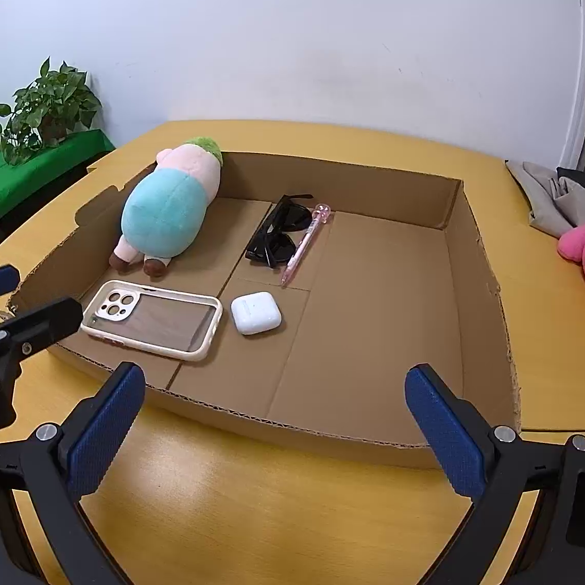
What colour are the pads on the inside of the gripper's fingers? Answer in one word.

Blue

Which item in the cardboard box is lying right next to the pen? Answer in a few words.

the sunglasses

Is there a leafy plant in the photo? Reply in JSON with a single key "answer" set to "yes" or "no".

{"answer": "yes"}

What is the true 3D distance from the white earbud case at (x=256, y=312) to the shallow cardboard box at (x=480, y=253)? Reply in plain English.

Roughly 21.9 centimetres in a straight line.

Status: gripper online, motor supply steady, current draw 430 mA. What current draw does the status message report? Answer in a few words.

430 mA

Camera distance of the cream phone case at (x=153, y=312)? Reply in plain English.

Maybe 30.6 centimetres.

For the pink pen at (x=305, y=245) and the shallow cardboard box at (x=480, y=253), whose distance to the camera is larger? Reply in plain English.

The pink pen is farther.

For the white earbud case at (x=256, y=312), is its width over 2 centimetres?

Yes.

